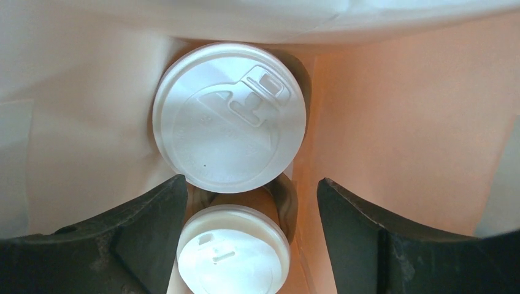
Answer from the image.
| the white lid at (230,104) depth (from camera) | 0.138 metres. |
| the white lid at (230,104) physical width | 0.082 metres. |
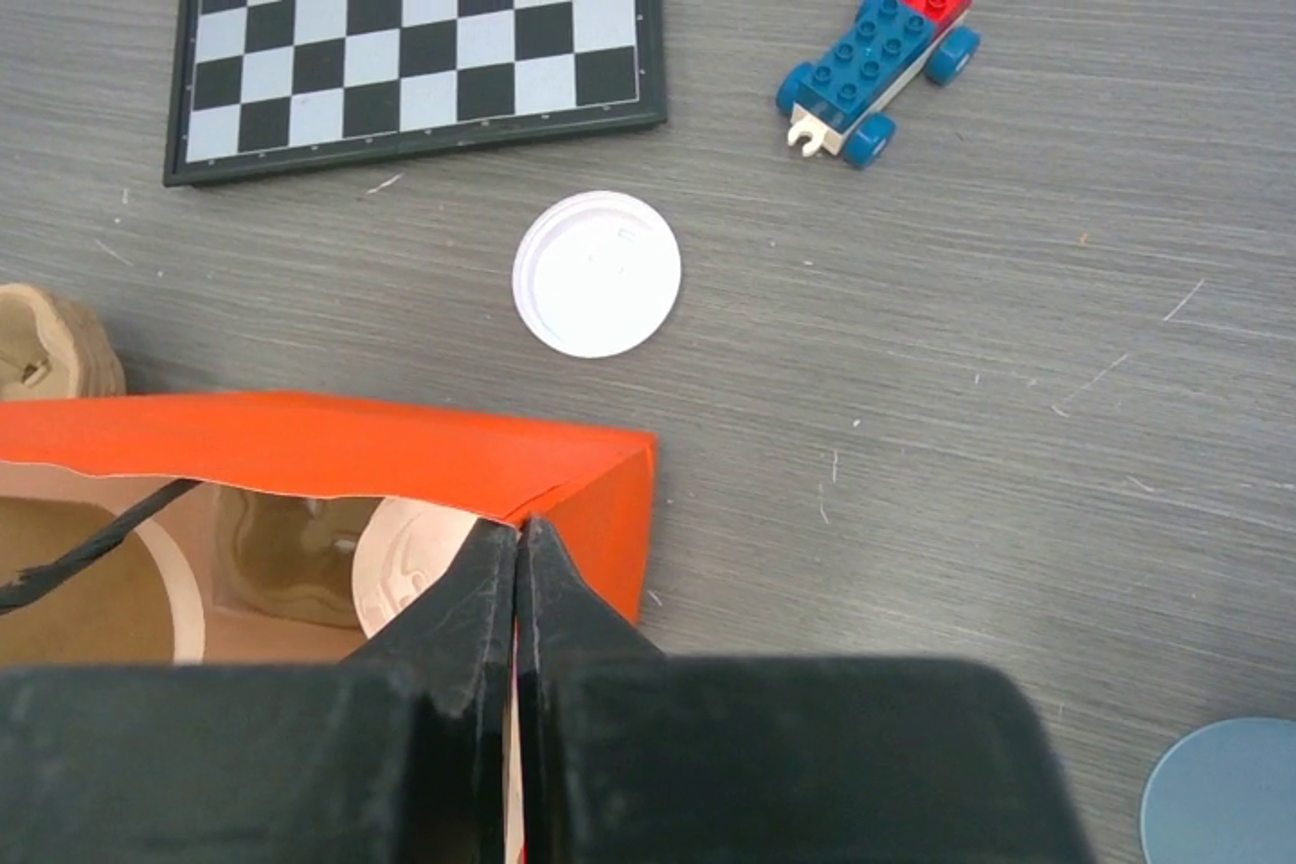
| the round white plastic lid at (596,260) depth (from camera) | 0.434 metres. |
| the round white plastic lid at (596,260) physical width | 0.092 metres. |
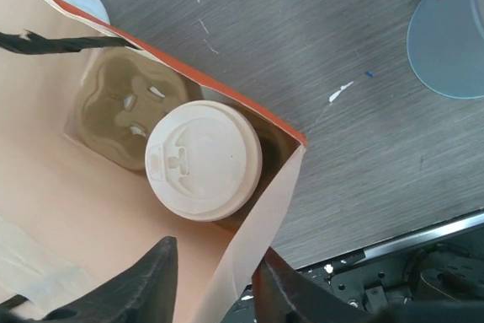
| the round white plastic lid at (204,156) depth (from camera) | 0.263 metres. |
